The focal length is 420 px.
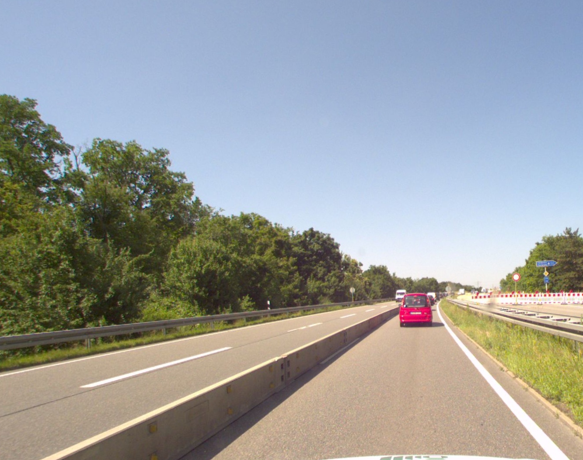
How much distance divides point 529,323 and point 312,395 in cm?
609

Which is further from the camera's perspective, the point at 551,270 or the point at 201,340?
the point at 551,270

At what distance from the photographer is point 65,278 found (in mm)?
21046

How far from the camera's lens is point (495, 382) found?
6.46 metres

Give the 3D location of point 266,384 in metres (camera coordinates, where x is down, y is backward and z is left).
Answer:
(2.39, -6.76, 0.37)

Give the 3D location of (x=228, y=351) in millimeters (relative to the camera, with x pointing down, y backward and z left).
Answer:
(3512, -12966, 1731)

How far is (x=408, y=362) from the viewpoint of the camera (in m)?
9.03

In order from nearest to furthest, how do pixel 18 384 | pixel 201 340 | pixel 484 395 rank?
pixel 484 395 → pixel 18 384 → pixel 201 340

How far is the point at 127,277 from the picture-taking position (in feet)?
67.0

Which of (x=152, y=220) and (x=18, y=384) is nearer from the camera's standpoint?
(x=18, y=384)

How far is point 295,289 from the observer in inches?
1949

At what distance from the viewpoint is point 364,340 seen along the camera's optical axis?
47.1 ft

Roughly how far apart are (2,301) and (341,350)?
47.5 ft

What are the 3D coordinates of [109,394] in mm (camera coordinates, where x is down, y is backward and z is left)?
(2731, -7796, 2906)

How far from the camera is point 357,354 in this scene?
1076 centimetres

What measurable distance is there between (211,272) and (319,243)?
1652 inches

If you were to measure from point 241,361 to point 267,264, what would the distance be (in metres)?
32.6

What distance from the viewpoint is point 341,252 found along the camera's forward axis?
68490mm

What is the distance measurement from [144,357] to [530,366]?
10.1m

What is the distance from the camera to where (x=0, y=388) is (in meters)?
9.16

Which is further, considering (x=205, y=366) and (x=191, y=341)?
(x=191, y=341)

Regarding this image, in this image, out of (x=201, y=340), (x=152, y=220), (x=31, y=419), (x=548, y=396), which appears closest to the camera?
(x=548, y=396)

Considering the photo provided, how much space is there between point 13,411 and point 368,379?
513 cm
